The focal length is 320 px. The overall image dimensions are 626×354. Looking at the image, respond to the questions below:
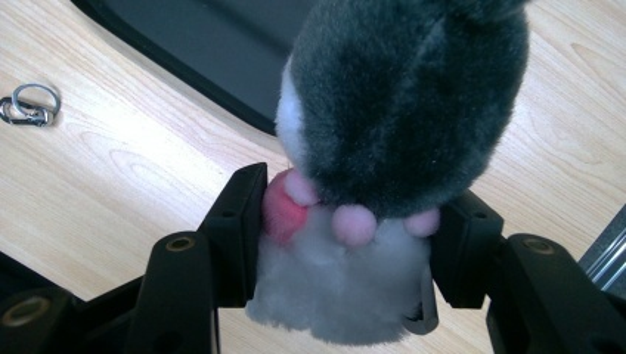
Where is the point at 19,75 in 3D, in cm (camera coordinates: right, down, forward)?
(-25.2, -8.7, 27.5)

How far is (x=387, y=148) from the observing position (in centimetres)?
7.0

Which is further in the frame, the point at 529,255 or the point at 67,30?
the point at 67,30

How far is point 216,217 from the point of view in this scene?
0.074m

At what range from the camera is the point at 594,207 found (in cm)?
27.7

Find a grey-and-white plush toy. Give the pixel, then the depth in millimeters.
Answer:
(399, 111), 66 millimeters

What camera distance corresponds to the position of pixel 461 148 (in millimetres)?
70

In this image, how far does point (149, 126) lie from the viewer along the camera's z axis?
0.278m

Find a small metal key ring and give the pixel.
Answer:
[25,103]

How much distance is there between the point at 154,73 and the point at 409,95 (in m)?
0.268

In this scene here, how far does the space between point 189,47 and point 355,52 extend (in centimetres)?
24.6

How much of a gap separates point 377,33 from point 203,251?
0.056 metres

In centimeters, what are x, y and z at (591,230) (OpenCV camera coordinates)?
(24.5, 4.8, 27.9)

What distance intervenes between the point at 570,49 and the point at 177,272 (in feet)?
1.090

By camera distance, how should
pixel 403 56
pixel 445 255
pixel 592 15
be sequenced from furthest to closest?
1. pixel 592 15
2. pixel 445 255
3. pixel 403 56

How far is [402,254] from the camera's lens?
0.085 m

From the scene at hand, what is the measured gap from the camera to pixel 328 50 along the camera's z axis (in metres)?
0.064

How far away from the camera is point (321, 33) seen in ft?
0.211

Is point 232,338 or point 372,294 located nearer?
point 372,294
